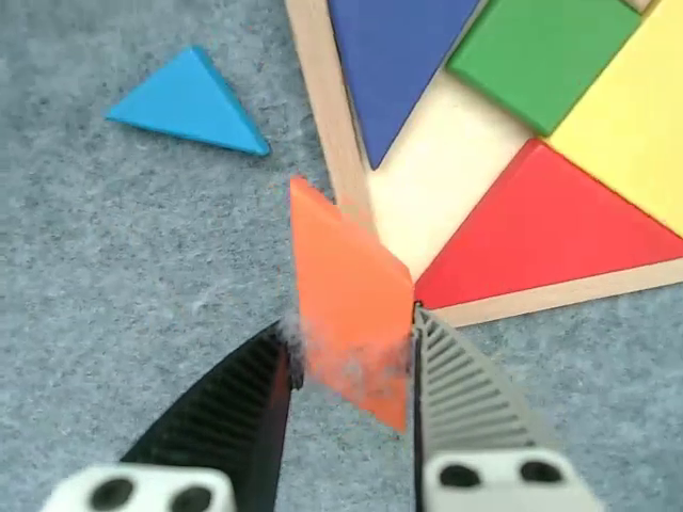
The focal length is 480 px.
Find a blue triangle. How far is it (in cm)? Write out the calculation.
Pixel: (192, 108)
Opposite edges: (185, 139), (205, 53)
Span in the image = √((205 - 185)² + (139 - 53)²) = 88 px
Actual span ≈ 2.4 cm
Distance = focal length × actual span / span in the image = 480 × 2.4 / 88 = 13.1 cm
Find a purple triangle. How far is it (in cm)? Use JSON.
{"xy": [396, 53], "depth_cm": 12.8}
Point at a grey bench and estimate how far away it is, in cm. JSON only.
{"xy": [108, 267], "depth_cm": 17.0}
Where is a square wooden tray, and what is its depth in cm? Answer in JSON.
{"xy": [326, 118], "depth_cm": 13.6}
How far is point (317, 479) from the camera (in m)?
0.218
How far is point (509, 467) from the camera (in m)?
0.074
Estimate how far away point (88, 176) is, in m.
0.154
